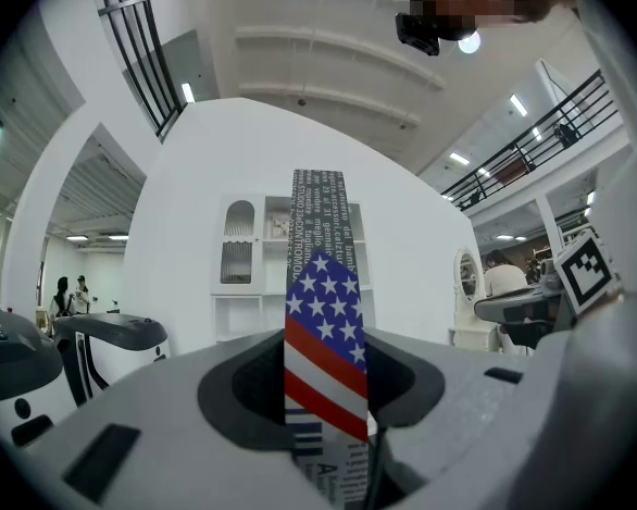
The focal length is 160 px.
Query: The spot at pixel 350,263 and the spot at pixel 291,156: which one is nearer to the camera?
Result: Between the spot at pixel 350,263 and the spot at pixel 291,156, the lens is nearest to the spot at pixel 350,263.
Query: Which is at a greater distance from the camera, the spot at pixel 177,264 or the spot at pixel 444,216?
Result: Out of the spot at pixel 177,264 and the spot at pixel 444,216, the one further from the camera is the spot at pixel 444,216.
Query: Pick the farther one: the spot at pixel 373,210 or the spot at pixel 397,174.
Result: Looking at the spot at pixel 373,210 and the spot at pixel 397,174, the one further back is the spot at pixel 397,174.
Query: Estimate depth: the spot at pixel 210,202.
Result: The spot at pixel 210,202 has a depth from the camera of 111cm.
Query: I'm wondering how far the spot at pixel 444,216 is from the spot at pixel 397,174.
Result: The vector from the spot at pixel 397,174 to the spot at pixel 444,216 has a length of 78cm.
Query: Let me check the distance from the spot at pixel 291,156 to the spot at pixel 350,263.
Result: The distance of the spot at pixel 291,156 from the spot at pixel 350,263 is about 160cm.
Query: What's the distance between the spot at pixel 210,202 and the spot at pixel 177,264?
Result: Measured point to point, the spot at pixel 210,202 and the spot at pixel 177,264 are 53cm apart.
